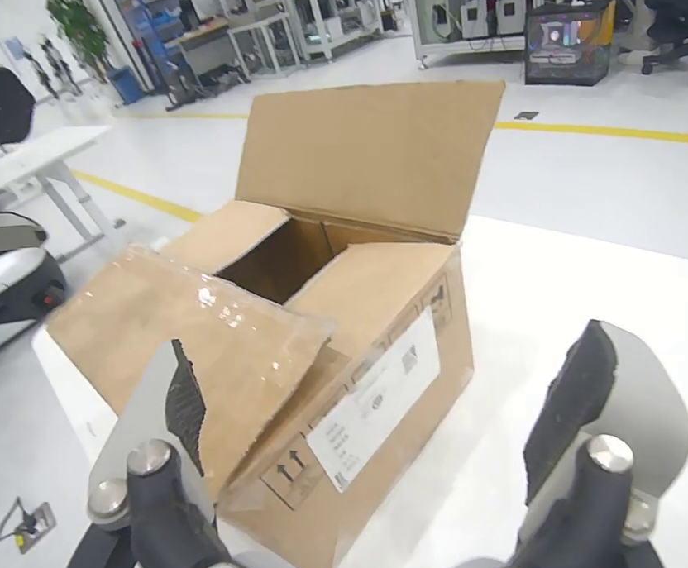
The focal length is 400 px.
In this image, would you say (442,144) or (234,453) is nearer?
(234,453)

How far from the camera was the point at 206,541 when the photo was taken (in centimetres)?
6.6

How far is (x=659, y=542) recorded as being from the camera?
0.233 m

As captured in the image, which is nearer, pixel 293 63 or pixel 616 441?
pixel 616 441

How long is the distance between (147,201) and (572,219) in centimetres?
277.8

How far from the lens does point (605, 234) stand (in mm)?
1355

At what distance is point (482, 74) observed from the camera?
9.908 feet

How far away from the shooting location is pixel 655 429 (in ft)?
0.227

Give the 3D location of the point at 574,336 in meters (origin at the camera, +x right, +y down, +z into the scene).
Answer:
(0.237, 0.054, 0.387)

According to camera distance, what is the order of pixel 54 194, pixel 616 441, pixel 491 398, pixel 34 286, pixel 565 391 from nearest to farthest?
pixel 616 441, pixel 565 391, pixel 491 398, pixel 34 286, pixel 54 194

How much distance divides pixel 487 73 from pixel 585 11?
83.6 centimetres

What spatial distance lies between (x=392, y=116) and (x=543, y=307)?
262 millimetres

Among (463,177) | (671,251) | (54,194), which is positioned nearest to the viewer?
(463,177)

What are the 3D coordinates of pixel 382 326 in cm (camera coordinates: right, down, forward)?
(2.3, 2.8, 25.8)

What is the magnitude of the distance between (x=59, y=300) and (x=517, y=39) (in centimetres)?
338.9

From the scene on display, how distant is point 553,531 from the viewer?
0.199 feet

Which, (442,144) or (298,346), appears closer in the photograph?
(298,346)

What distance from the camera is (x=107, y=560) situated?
0.237 ft

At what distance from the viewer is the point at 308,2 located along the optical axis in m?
4.865

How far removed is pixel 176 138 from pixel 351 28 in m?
2.527

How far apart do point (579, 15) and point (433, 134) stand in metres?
2.768

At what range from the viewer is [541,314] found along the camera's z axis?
423 mm

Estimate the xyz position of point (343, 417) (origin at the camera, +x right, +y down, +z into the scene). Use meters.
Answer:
(-0.002, 0.086, 0.251)
